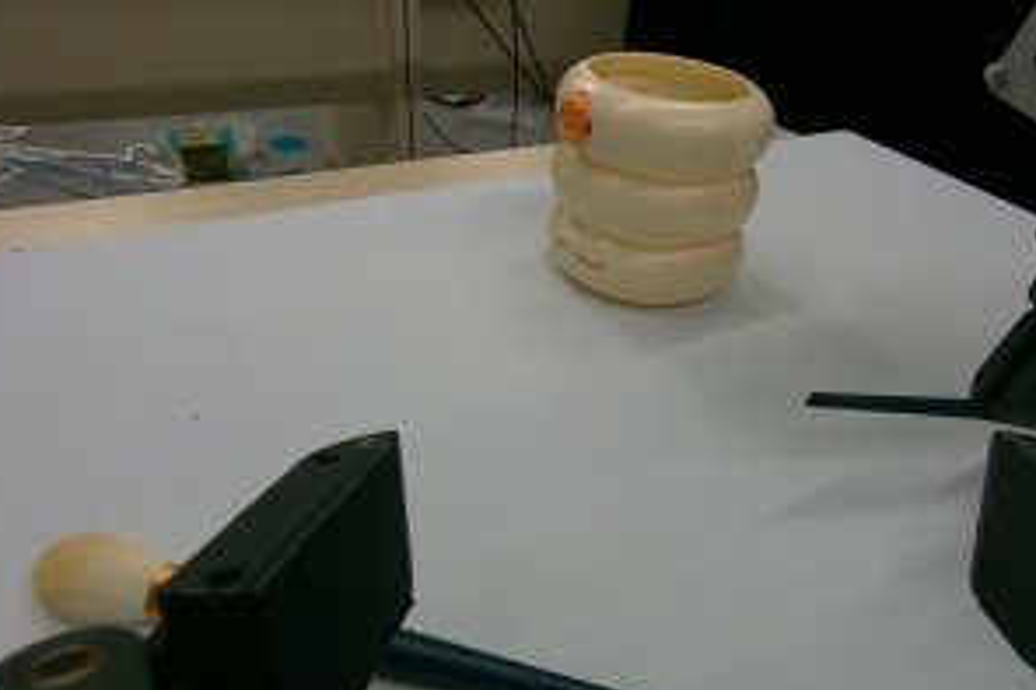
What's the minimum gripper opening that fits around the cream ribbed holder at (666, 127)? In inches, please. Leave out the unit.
4
